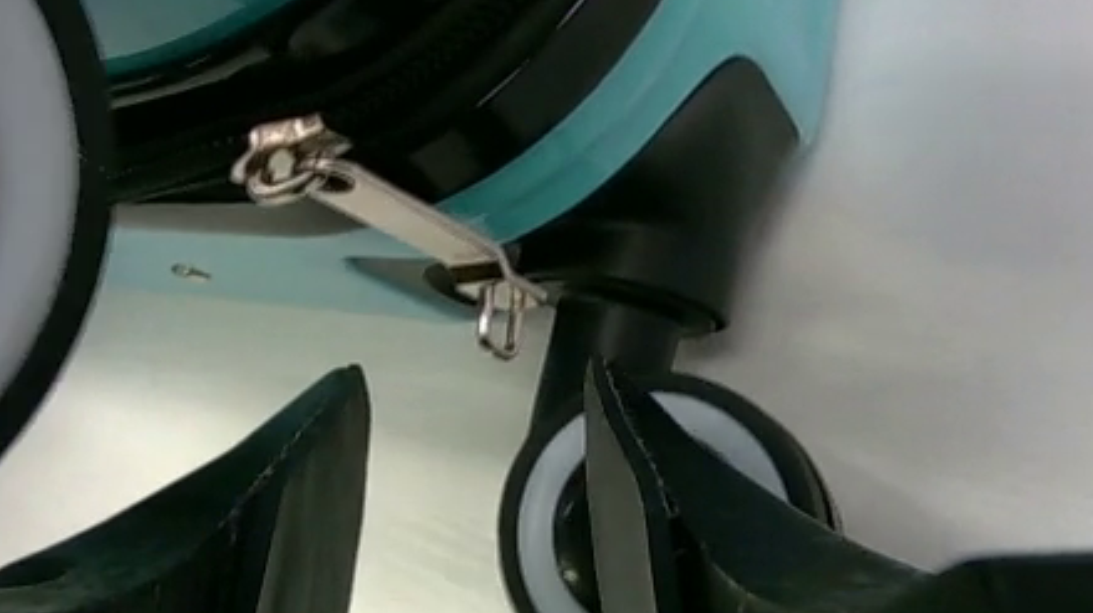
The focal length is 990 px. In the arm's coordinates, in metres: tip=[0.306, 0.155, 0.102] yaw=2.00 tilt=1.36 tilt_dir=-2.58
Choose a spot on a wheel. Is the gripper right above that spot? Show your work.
Wheel: pixel (545, 532)
Going straight down, the gripper lands at: (679, 485)
Offset right in the image ≈ -0.008 m
Offset up in the image ≈ -0.015 m
Image right, in the arm's axes = (cos(yaw), sin(yaw)) = (cos(2.00), sin(2.00)) = (-0.416, 0.909)
Image up, in the arm's axes = (-sin(yaw), cos(yaw)) = (-0.909, -0.416)
Move = offset right × image right + offset up × image up = -0.008 × (-0.416, 0.909) + (-0.015) × (-0.909, -0.416) = (0.017, -0.001) m
Target = tip + move = (0.306, 0.155) + (0.017, -0.001) = (0.323, 0.154) m
Distance to move = √(0.017² + (-0.001)²) = 0.017 m
Lined up (within 0.02 m)? 0.017 < 0.02, so yes
